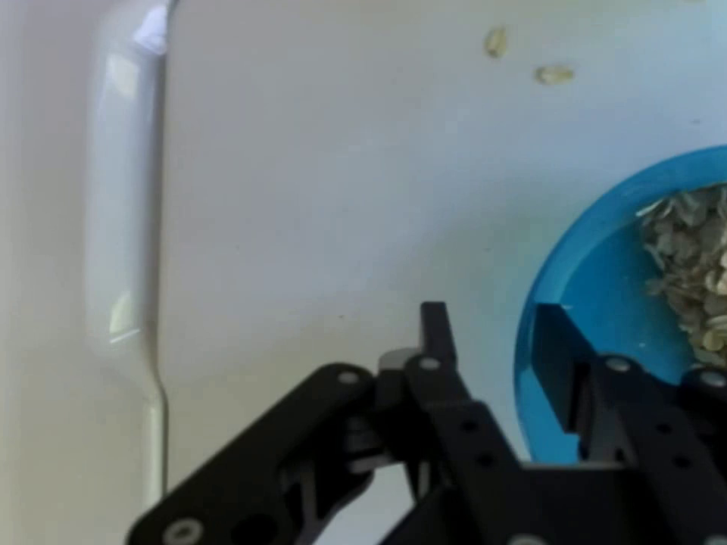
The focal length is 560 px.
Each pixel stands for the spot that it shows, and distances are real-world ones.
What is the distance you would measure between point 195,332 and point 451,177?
11.9 centimetres

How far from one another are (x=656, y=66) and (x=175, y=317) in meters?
0.199

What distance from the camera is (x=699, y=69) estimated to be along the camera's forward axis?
0.176 m

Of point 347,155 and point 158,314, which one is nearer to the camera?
point 347,155

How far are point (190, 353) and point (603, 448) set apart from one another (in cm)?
16.8

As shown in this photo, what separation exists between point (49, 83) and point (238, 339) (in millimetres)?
125

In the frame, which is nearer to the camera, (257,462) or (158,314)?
(257,462)

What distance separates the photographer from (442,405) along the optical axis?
10.2 centimetres

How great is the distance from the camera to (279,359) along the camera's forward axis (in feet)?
0.723

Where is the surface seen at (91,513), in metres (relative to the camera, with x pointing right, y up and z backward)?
(-0.119, -0.105, -0.248)

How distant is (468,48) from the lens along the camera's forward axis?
0.191 meters

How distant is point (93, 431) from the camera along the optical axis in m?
0.243

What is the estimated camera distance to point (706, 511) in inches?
2.83

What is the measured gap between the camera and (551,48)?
0.607 ft

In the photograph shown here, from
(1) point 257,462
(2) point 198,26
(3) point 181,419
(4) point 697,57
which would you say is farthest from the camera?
(3) point 181,419

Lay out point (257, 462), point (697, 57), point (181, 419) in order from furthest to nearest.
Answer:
point (181, 419), point (697, 57), point (257, 462)

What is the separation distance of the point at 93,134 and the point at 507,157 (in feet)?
0.529

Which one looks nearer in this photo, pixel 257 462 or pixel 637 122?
pixel 257 462

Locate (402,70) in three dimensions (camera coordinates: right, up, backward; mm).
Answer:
(14, 72, -197)

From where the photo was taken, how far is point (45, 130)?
229 millimetres

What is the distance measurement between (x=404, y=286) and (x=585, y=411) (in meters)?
0.091

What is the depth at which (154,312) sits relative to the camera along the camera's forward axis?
0.233 m

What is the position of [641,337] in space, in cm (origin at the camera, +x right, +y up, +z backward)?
(9.2, -2.2, -17.9)
